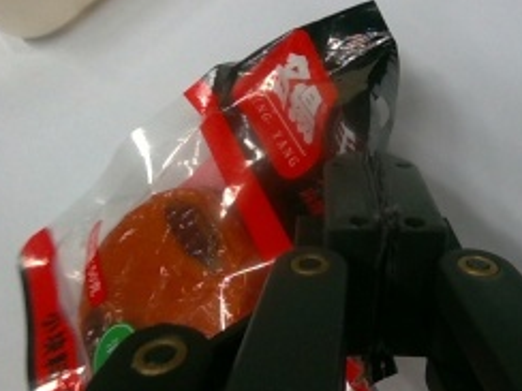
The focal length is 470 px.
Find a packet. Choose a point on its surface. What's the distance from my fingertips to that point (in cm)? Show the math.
Where the fingertips would meet: at (356, 197), depth: about 11.2 cm
Packet: at (155, 255), depth: about 12.4 cm
Forward = object depth - fingertip depth = 12.4 - 11.2 = 1.2 cm
Right of the fingertips: about -5.3 cm
Down from the fingertips: about 1.6 cm
Distance = sqrt(forward^2 + right^2 + down^2) = sqrt(1.2^2 + (-5.3)^2 + 1.6^2) = 5.7 cm
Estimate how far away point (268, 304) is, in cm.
6.5
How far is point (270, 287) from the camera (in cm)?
6.9
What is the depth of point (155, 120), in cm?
17.1
